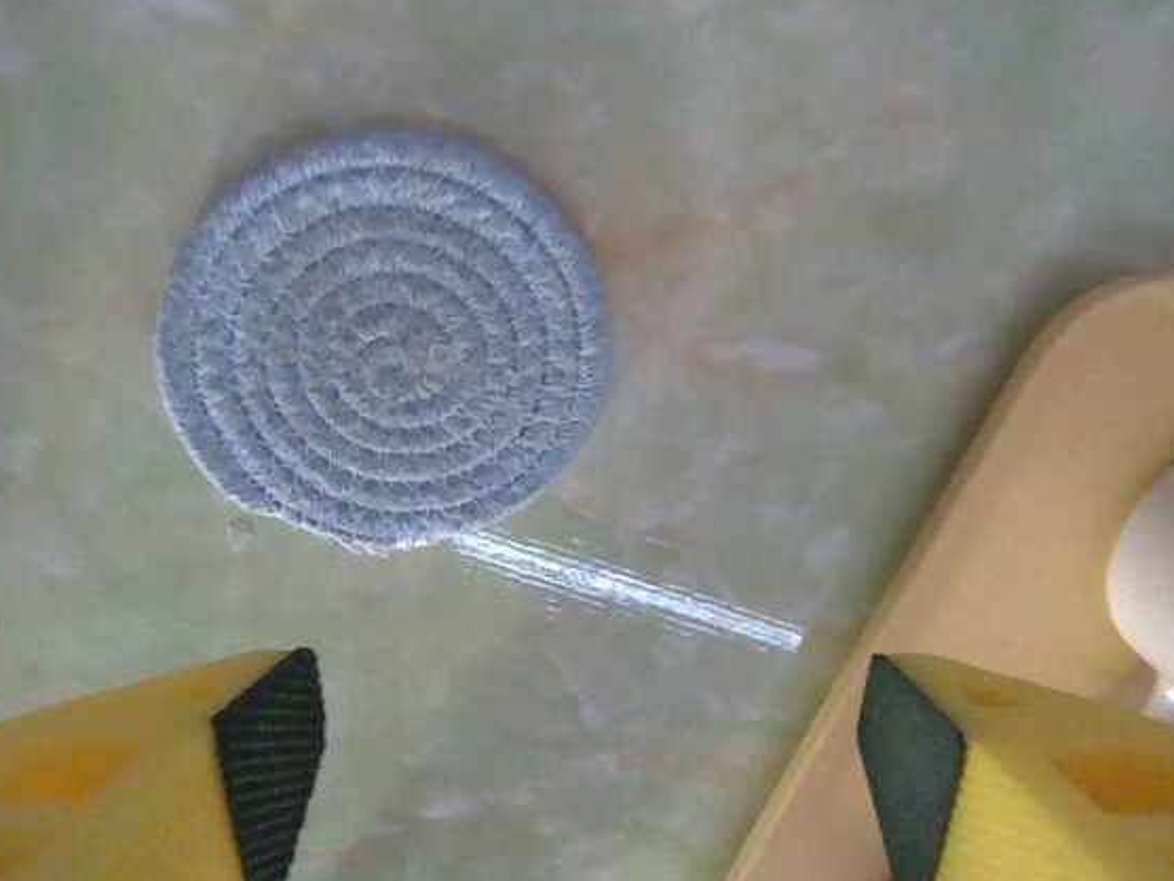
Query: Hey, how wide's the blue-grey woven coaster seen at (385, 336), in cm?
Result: 11.0
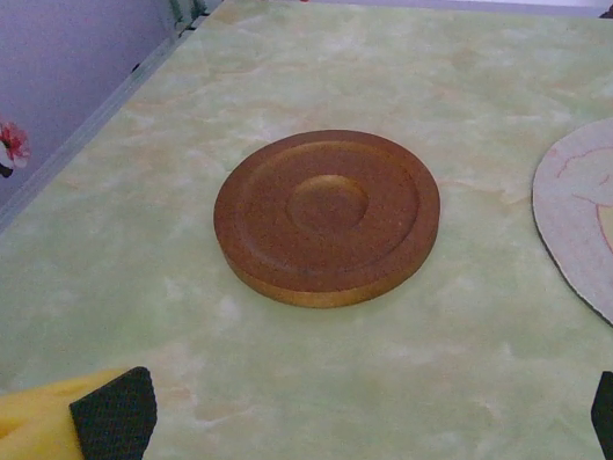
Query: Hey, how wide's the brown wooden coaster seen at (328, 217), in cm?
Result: 10.6
